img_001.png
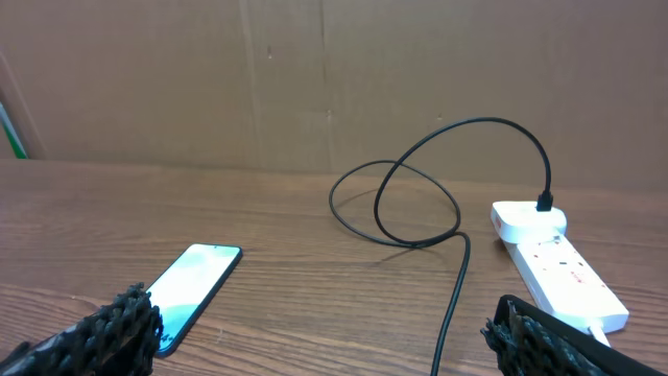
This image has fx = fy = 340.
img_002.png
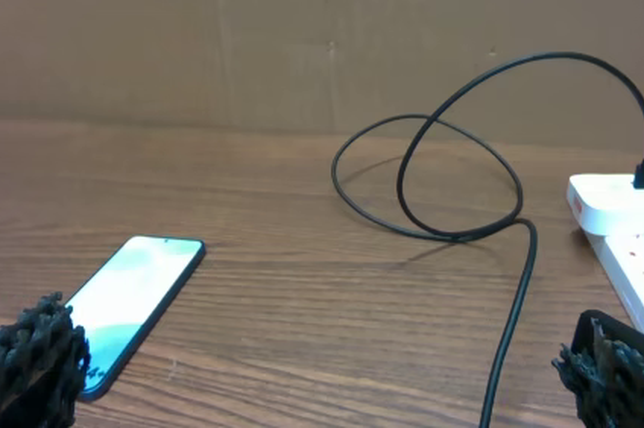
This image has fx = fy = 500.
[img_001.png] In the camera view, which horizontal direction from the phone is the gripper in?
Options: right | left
right
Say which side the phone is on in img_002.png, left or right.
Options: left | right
left
